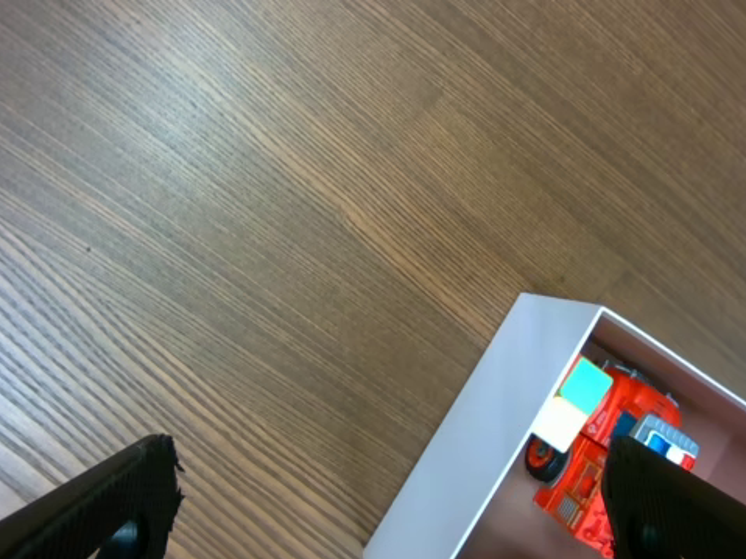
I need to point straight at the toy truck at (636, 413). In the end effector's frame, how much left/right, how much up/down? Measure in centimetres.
Move 14.0 centimetres right and 12.4 centimetres down.

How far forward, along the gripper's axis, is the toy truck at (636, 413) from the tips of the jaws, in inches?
6.2 inches from the fingertips.

